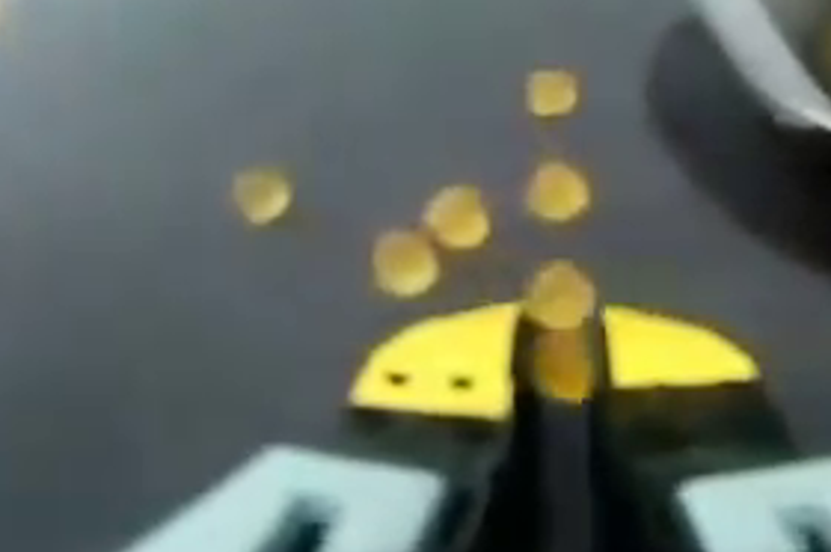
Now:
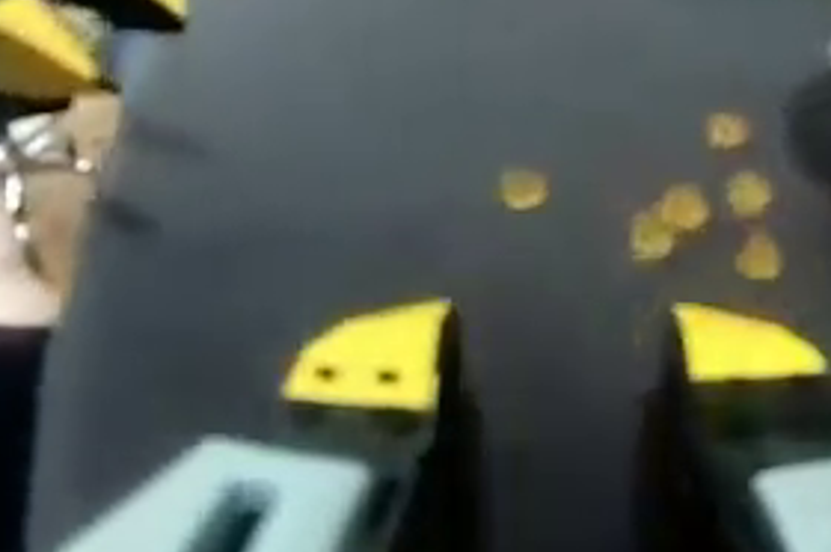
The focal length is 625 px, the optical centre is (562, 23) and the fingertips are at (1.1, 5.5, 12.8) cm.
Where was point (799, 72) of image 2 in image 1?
[678, 4]
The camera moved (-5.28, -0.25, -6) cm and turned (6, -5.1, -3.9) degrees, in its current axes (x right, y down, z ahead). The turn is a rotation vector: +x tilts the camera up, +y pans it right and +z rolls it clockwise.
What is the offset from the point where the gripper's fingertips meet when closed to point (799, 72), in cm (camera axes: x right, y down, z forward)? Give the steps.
Match in image 1: (678, 4)
Lens distortion: too large to triangulate
Depth by eye ≈ 33.2 cm
Right of the camera ≈ 13.3 cm
Down from the camera ≈ 2.7 cm
Offset = (right, down, depth) - fingertips = (13.3, 2.7, 33.2) - (1.1, 5.5, 12.8) = (12.2, -2.8, 20.4) cm
Would the fingertips close on that exact spot? no
